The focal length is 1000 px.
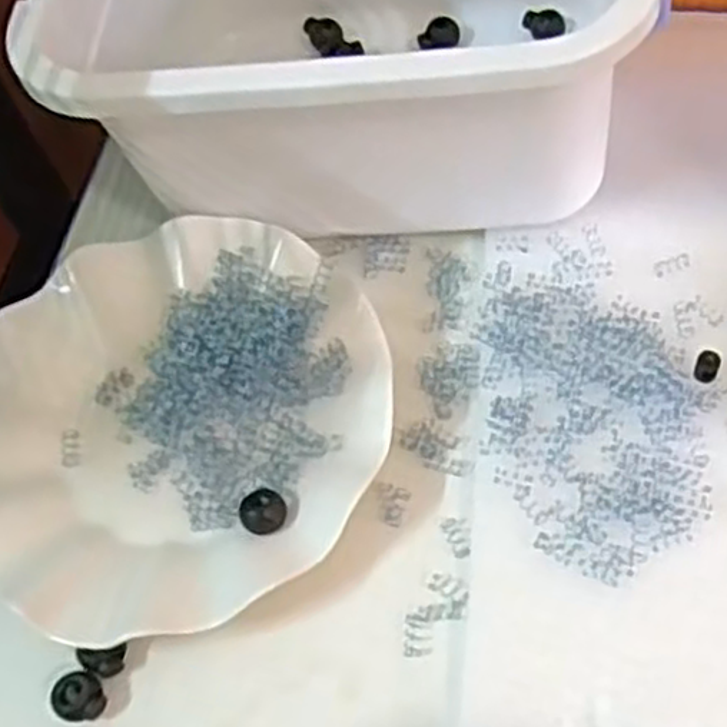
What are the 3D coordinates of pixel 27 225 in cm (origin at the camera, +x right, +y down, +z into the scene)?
(-21.8, -9.0, 68.1)

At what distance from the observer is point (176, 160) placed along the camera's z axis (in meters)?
0.44

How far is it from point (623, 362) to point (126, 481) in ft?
0.70

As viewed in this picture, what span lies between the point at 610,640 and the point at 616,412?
0.09 meters

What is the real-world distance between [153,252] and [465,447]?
17.1 cm

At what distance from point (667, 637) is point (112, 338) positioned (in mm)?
272

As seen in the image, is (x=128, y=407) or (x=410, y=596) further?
(x=128, y=407)

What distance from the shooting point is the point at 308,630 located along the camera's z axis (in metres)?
0.39

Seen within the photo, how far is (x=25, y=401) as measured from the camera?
0.45m

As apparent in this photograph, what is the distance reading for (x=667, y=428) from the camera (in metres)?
0.40

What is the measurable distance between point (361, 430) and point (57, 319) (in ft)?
0.51

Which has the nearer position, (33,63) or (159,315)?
(33,63)

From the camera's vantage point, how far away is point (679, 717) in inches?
13.51

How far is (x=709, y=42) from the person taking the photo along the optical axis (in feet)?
1.74

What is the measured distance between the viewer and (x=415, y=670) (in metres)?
0.37

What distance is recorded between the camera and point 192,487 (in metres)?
0.42

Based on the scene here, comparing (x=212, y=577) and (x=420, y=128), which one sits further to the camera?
(x=420, y=128)

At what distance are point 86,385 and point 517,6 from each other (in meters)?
0.29

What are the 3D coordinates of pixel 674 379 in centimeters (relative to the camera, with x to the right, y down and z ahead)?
(13.0, 0.7, 40.6)

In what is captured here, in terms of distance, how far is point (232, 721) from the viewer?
37.6 cm

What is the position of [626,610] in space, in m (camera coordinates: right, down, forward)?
(0.098, 0.092, 0.362)
